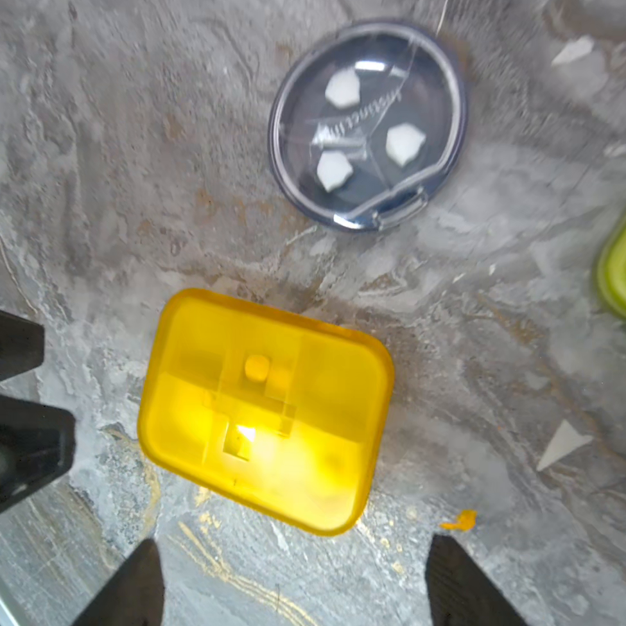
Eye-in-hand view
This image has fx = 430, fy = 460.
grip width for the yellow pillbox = 9 centimeters
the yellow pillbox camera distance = 16 centimeters
